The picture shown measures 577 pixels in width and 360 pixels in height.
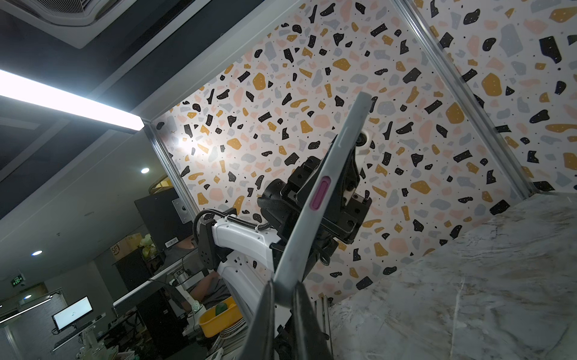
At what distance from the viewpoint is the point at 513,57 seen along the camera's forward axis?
51.0 centimetres

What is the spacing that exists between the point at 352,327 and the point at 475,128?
2.334ft

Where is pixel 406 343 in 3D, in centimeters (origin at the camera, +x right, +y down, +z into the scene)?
(25.5, 32.3, 42.0)

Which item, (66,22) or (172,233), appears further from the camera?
(66,22)

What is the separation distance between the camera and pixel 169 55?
7.043 feet

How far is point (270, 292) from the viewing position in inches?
3.31

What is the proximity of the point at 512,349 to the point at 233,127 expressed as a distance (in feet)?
2.90

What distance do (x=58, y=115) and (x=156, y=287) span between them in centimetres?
64.0

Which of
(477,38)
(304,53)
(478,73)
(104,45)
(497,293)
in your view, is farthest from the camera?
(104,45)

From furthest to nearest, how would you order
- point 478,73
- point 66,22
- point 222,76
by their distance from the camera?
point 66,22 > point 222,76 > point 478,73

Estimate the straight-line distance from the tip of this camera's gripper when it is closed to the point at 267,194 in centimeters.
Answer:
24.7

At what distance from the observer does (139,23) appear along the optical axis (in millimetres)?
1693

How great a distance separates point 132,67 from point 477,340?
2.59m

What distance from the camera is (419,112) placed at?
710 millimetres

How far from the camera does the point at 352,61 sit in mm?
754

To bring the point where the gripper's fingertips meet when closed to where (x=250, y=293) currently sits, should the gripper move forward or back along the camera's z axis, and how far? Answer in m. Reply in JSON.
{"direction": "forward", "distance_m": 0.360}

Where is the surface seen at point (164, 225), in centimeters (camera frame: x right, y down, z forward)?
(-51.1, 19.2, 86.4)

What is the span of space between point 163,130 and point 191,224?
0.41 m

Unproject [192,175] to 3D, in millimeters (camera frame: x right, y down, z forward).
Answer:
(-380, -10, 840)

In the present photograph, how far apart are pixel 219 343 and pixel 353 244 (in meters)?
0.70

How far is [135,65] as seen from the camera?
1873 millimetres

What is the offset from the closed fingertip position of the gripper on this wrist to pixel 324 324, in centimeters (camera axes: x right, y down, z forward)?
(12.2, 36.4, 51.6)

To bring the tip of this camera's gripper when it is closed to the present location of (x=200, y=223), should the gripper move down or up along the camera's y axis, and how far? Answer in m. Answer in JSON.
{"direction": "down", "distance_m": 0.044}

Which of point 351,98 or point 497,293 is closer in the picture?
point 497,293

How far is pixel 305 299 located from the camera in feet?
0.26

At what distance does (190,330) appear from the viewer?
3.914 feet

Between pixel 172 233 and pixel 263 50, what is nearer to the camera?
pixel 263 50
